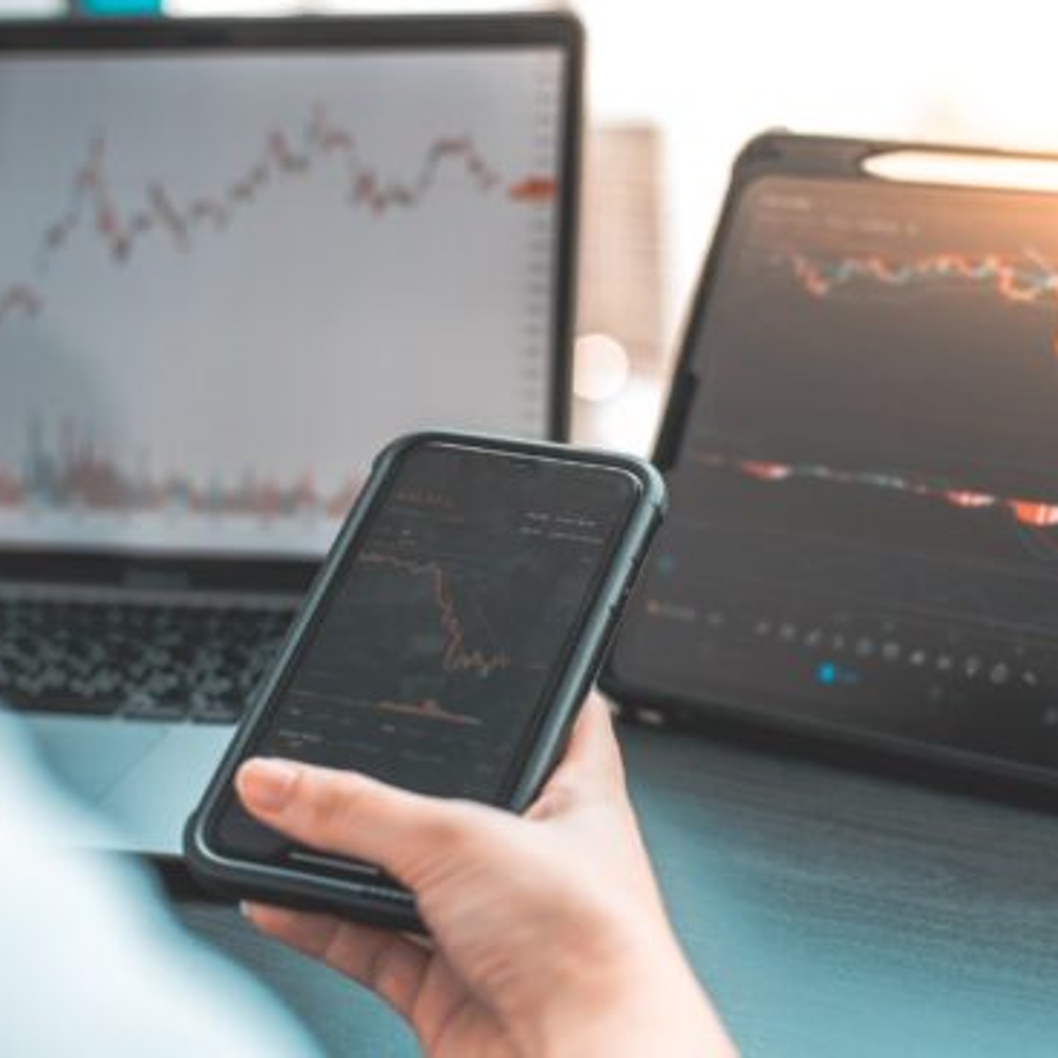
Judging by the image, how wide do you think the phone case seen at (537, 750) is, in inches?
3.3 in
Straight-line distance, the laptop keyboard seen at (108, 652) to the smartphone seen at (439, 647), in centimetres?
23.3 cm
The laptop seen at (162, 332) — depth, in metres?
0.956 m
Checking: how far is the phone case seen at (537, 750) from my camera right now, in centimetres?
65.7 cm
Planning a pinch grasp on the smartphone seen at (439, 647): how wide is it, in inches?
3.4 in
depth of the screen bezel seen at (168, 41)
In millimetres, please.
954 mm
